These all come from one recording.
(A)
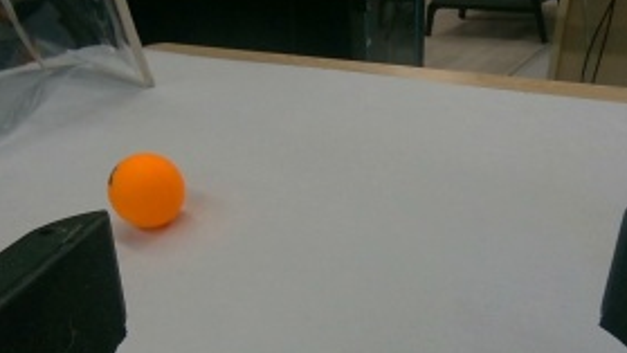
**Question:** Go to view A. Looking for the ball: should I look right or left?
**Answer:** Left.

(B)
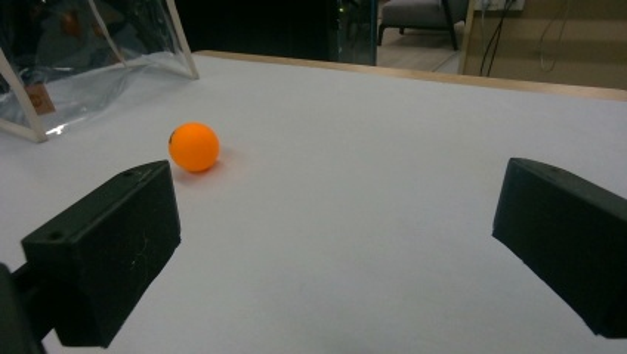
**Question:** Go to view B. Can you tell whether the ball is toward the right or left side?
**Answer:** Left.

